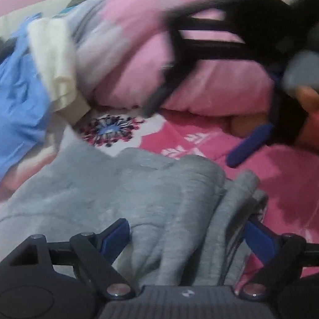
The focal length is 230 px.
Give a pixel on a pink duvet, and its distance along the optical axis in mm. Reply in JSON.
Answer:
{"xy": [216, 83], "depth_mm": 303}

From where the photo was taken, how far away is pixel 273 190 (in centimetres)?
25.0

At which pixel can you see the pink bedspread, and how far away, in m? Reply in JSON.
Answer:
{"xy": [309, 186], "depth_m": 0.242}

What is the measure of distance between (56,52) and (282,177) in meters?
0.417

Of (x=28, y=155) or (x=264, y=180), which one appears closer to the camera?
(x=264, y=180)

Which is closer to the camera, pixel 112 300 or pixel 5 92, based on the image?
pixel 112 300

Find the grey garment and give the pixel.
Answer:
(129,192)

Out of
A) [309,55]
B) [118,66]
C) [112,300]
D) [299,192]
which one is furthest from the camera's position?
[118,66]

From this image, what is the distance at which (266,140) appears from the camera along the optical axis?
0.205 metres

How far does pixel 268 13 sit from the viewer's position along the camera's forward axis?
109mm

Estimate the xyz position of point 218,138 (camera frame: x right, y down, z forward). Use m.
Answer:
(0.087, -0.032, 0.341)

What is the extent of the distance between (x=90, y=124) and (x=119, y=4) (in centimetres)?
24.0

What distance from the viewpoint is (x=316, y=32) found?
10.6cm

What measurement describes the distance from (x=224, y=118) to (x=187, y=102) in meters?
0.073

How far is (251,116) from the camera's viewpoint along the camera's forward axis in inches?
13.31

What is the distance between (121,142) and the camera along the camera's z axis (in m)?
0.383

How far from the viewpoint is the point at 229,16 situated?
0.114 m

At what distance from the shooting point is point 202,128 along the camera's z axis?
36.4cm

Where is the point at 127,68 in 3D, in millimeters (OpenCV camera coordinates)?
(-61, -162, 391)

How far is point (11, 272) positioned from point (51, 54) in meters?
0.402
